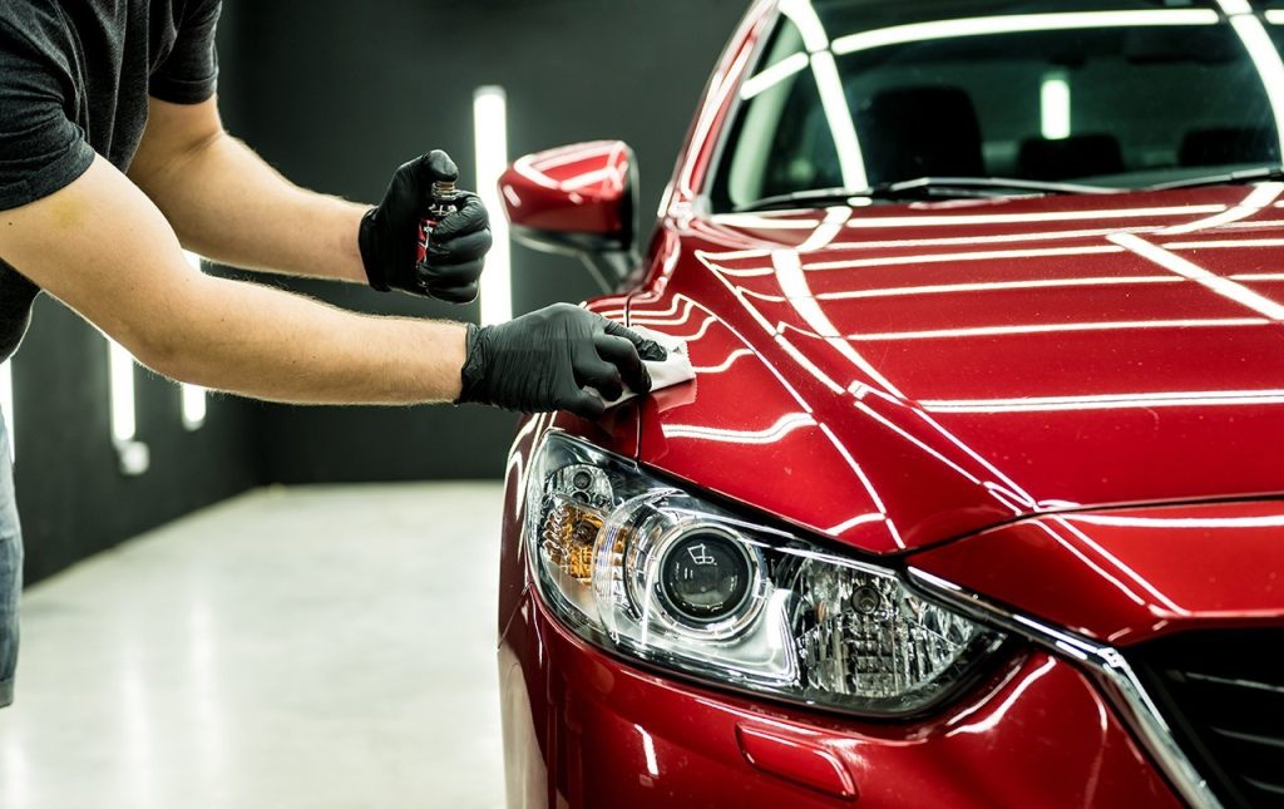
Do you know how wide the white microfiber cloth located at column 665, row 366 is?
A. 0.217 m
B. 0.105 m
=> B
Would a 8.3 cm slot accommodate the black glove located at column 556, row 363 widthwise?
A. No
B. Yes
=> A
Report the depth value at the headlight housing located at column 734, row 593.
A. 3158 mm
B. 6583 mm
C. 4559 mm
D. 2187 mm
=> D
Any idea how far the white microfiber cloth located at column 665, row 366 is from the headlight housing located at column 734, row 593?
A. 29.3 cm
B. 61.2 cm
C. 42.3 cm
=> A
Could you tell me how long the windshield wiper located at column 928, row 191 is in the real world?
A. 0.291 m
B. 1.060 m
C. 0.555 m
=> C
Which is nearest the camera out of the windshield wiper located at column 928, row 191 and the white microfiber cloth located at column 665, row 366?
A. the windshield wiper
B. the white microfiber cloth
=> B
